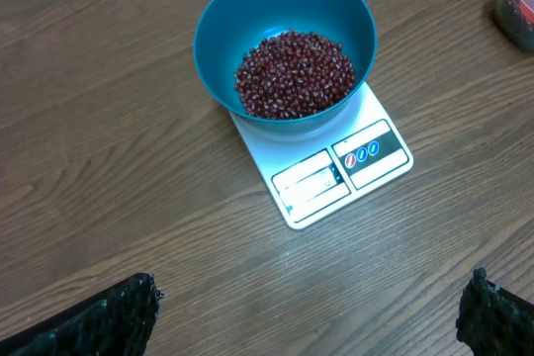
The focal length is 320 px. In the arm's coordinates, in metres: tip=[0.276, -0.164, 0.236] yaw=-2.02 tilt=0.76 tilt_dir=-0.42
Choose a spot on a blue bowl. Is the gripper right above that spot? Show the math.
Blue bowl: at (238, 21)
Spot straight below the gripper: (317, 284)
Error right in the image ≈ -0.083 m
Error up in the image ≈ 0.261 m
Image right, in the arm's axes = (cos(yaw), sin(yaw)) = (cos(-2.02), sin(-2.02)) = (-0.434, -0.901)
Image up, in the arm's axes = (-sin(yaw), cos(yaw)) = (0.901, -0.434)
Move = error right · image right + error up · image up = -0.083 · (-0.434, -0.901) + 0.261 · (0.901, -0.434) = (0.271, -0.038) m
New position = tip + move = (0.276, -0.164) + (0.271, -0.038) = (0.547, -0.202) m
Length of the move = √(0.271² + (-0.038)²) = 0.274 m
Lined up (within 0.02 m)? 0.274 ≥ 0.02, so no
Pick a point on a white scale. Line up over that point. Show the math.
White scale: at (324, 164)
Spot straight below the gripper: (317, 284)
Error right in the image ≈ 0.008 m
Error up in the image ≈ 0.122 m
Image right, in the arm's axes = (cos(yaw), sin(yaw)) = (cos(-2.02), sin(-2.02)) = (-0.434, -0.901)
Image up, in the arm's axes = (-sin(yaw), cos(yaw)) = (0.901, -0.434)
Move = error right · image right + error up · image up = 0.008 · (-0.434, -0.901) + 0.122 · (0.901, -0.434) = (0.106, -0.060) m
New position = tip + move = (0.276, -0.164) + (0.106, -0.060) = (0.382, -0.224) m
Length of the move = √(0.106² + (-0.060)²) = 0.122 m
Lined up before moving (within 0.02 m)? 0.122 ≥ 0.02, so no
